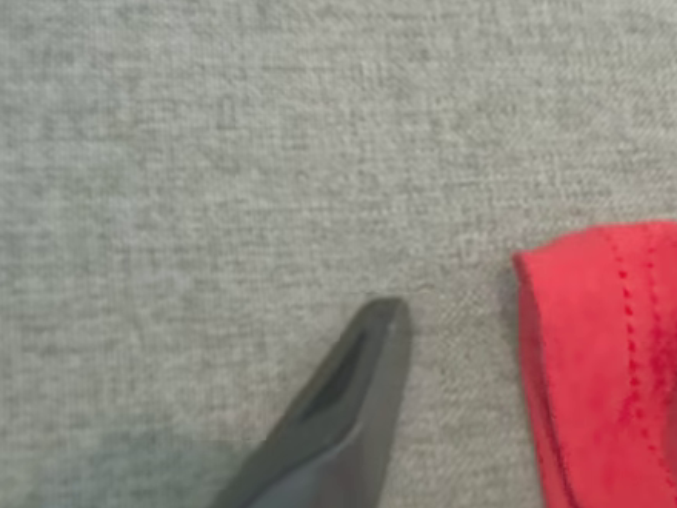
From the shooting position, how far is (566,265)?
0.320 feet

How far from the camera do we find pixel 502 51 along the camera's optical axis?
109mm

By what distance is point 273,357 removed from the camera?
0.095 meters

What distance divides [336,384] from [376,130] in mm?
36

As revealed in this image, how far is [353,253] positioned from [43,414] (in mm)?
39

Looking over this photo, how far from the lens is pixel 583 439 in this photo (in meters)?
0.093

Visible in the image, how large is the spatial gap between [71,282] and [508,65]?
0.210ft

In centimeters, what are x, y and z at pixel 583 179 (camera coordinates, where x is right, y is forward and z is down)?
(3.5, 10.3, -1.1)

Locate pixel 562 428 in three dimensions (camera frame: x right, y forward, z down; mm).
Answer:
(28, 92, 23)

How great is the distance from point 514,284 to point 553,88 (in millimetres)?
31

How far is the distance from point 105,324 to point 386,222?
35 millimetres

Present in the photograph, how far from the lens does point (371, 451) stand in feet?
0.279

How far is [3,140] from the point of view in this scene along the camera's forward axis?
102 millimetres

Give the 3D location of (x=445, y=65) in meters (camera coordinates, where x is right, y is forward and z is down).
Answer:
(0.015, 0.108, -0.027)

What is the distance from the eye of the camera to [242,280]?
0.320 ft

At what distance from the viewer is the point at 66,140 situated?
102 mm

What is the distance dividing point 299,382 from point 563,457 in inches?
1.36

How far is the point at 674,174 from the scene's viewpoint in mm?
104
